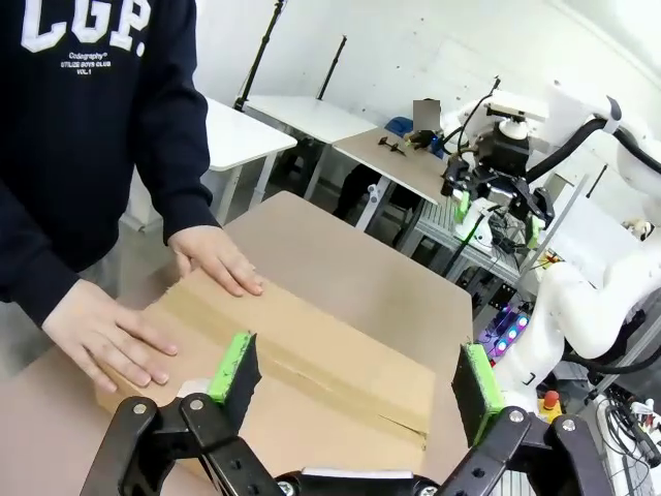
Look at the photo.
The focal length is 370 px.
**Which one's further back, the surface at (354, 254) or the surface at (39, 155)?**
The surface at (354, 254)

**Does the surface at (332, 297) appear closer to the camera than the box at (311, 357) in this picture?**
No

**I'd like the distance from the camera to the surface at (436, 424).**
50.9 cm

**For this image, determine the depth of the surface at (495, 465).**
7.0 cm

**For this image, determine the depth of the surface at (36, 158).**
40.1 cm

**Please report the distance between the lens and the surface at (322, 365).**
42.6 cm

